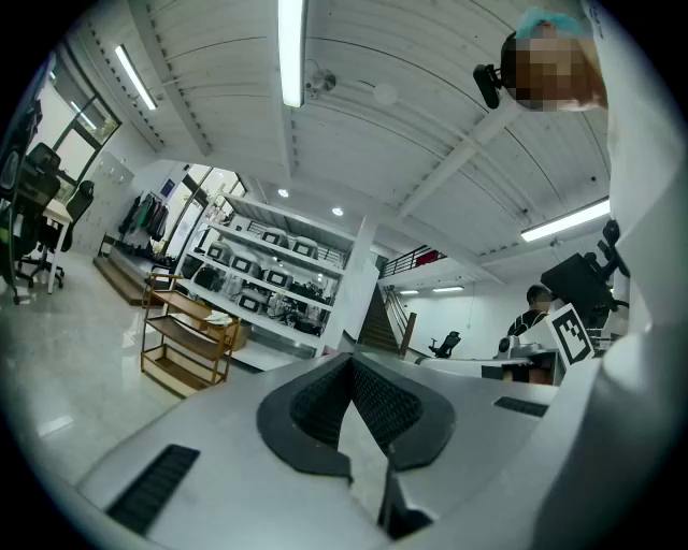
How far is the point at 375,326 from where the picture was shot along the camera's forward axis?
4.763m

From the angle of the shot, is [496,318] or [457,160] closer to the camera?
[457,160]

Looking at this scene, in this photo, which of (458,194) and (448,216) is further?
(448,216)

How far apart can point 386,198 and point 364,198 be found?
355 mm

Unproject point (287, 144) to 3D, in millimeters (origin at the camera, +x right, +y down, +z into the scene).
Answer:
(-813, -1724, 1739)

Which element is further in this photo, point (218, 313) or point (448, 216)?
point (448, 216)

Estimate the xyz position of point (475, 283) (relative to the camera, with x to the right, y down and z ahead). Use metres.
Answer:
(3.691, 0.256, 4.044)

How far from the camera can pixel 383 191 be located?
2348 millimetres

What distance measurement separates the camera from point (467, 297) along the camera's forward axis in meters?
4.171

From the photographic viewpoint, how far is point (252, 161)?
228.0 centimetres

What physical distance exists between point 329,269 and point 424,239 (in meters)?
1.914

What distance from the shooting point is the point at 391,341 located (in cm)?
463.9

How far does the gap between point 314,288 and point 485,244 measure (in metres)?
3.094

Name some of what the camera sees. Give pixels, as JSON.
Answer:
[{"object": "rack", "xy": [188, 342]}]

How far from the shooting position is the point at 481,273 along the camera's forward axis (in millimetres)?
3479

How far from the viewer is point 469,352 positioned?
3.406 m

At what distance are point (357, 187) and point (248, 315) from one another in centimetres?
239.4

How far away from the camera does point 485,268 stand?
2891 millimetres
